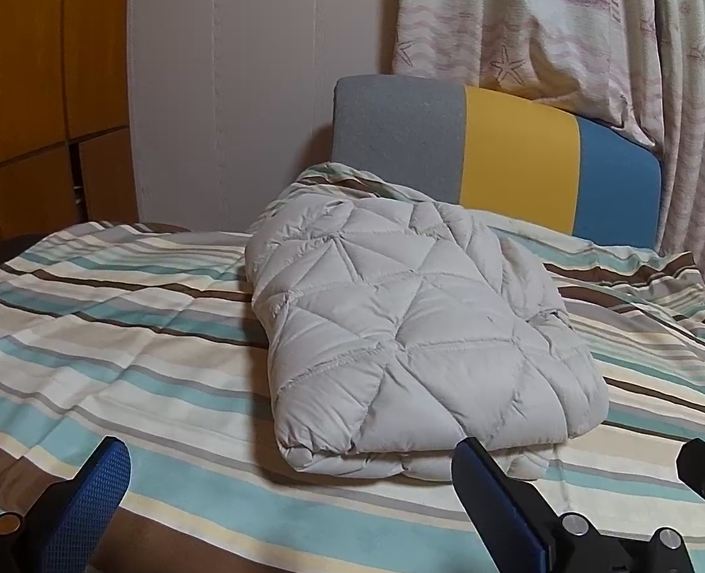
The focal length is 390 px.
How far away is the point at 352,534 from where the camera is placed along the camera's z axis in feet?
0.744

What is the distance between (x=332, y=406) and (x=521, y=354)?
0.470ft

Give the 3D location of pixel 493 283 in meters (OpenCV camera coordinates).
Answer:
(0.131, -0.005, 0.355)

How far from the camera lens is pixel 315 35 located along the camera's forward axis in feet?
4.008

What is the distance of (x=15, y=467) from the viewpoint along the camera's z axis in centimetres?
20.7

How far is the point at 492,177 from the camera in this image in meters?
1.074

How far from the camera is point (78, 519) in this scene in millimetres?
62

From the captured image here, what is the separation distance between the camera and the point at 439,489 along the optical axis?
26.7 cm

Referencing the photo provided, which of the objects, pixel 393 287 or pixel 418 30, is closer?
pixel 393 287

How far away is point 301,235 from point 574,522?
380 millimetres

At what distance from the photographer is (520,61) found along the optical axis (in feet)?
3.418

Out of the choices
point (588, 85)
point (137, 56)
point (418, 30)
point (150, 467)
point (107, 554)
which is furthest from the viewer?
point (137, 56)

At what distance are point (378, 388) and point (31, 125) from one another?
4.448 ft

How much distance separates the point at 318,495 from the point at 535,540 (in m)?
0.220

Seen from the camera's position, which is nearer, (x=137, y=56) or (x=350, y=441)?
(x=350, y=441)

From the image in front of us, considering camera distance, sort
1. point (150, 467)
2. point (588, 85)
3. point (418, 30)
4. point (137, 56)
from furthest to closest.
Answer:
point (137, 56), point (418, 30), point (588, 85), point (150, 467)

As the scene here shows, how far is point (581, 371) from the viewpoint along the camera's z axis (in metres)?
0.282

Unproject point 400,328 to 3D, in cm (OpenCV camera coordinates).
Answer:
(3.4, 2.9, 27.8)

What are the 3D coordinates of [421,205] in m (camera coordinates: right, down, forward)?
(0.077, -0.088, 0.426)

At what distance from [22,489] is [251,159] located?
1.431m

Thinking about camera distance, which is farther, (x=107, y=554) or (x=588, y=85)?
(x=588, y=85)

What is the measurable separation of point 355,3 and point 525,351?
4.479ft

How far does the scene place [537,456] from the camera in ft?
0.898
